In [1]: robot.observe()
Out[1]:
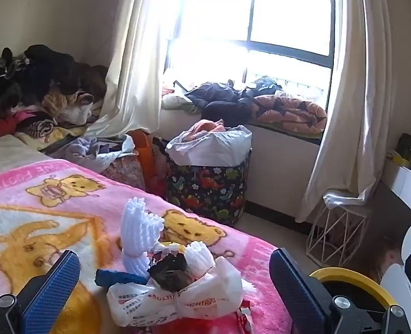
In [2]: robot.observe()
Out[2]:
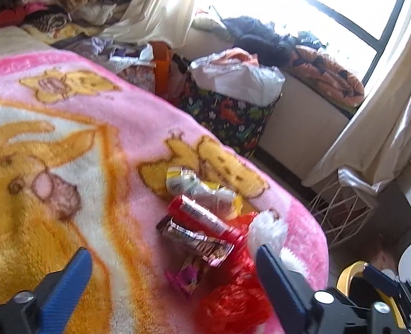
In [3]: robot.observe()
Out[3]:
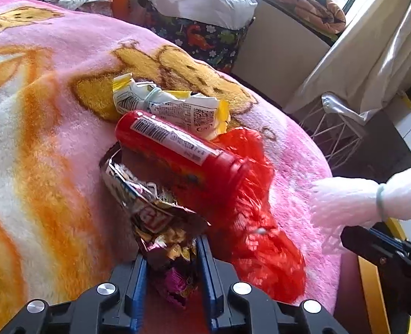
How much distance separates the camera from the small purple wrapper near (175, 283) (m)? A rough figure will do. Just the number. 0.1
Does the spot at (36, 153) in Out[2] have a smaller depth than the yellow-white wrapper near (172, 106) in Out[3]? No.
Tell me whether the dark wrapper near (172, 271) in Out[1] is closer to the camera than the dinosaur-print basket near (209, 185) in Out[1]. Yes.
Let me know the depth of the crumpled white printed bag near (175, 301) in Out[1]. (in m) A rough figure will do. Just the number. 0.2
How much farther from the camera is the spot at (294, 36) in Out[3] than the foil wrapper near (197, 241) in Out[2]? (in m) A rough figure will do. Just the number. 0.9
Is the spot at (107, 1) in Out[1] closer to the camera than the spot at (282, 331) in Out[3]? No.
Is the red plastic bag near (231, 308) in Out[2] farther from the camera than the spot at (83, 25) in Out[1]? No.
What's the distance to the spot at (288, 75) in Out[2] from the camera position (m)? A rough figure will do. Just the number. 1.4
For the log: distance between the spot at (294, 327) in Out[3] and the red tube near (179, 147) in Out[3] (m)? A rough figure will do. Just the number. 0.1
